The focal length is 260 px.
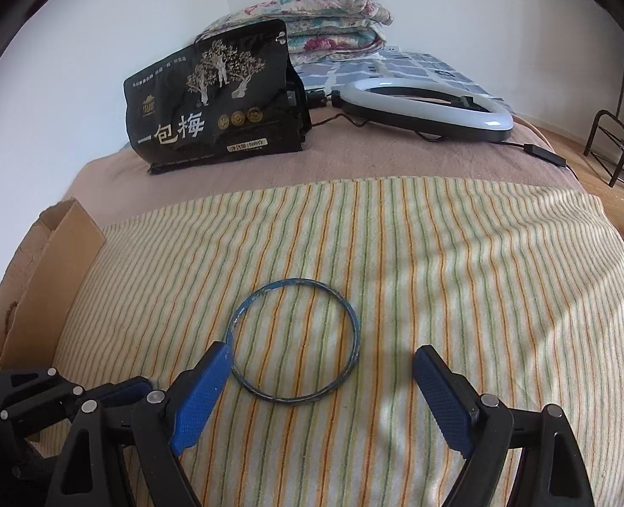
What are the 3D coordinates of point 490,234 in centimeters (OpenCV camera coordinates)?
(12.0, -1.5, 14.5)

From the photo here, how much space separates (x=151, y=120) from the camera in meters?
0.25

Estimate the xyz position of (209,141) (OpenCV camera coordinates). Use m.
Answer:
(-0.115, -0.127, 0.258)

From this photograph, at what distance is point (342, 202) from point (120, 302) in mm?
191

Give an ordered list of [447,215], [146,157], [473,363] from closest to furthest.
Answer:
[473,363] < [447,215] < [146,157]

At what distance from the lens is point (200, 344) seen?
13.1cm

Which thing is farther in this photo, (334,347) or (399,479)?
(334,347)

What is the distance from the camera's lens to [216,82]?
21.8 centimetres

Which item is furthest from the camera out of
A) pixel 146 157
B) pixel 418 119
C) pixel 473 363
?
pixel 146 157

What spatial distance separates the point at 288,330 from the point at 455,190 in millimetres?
164

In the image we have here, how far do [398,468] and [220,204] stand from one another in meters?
0.22

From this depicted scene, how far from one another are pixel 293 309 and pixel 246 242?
0.07 m

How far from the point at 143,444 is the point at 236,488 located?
69 mm

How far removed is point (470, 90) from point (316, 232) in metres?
0.62

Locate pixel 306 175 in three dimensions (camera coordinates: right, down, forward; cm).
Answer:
(-0.5, -6.9, 22.5)

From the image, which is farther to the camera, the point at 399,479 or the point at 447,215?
the point at 447,215

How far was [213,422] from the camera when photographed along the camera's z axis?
0.337ft

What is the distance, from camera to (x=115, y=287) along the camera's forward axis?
0.17 m

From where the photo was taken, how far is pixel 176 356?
0.422ft

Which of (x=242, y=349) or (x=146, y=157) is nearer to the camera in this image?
(x=242, y=349)

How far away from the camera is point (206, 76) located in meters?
0.21

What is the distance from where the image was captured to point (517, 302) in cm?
11.3

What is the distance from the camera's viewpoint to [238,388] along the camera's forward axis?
0.11 metres
